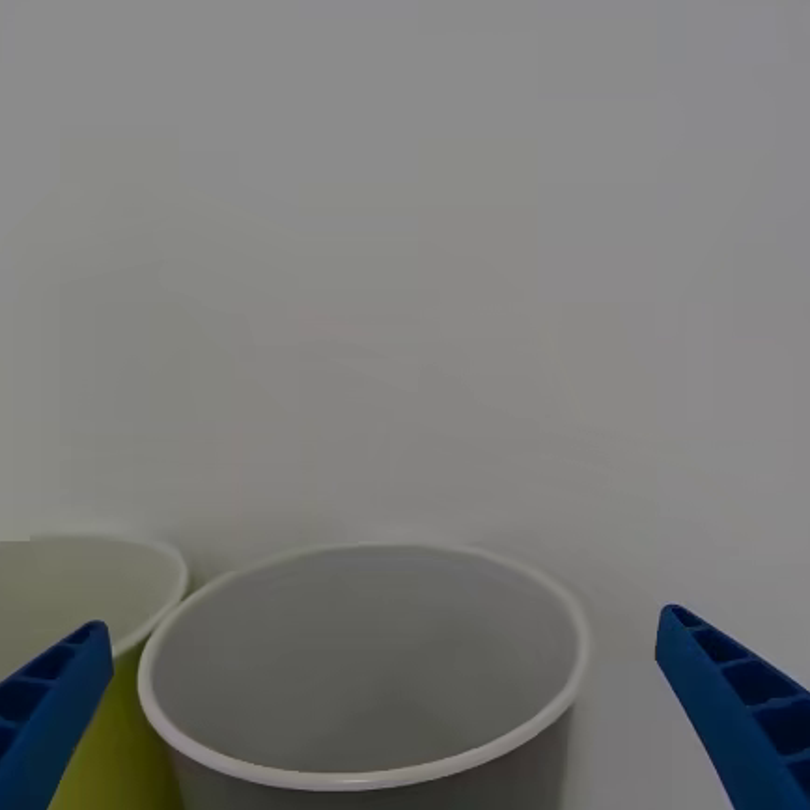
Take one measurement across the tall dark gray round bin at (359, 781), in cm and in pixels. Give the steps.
Actual size ≈ 16.0 cm
Edges: (180, 782), (560, 782)
Apparent size = 560 - 180 = 380 px
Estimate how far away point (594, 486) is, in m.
0.41
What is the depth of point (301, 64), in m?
0.39
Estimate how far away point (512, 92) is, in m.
0.38
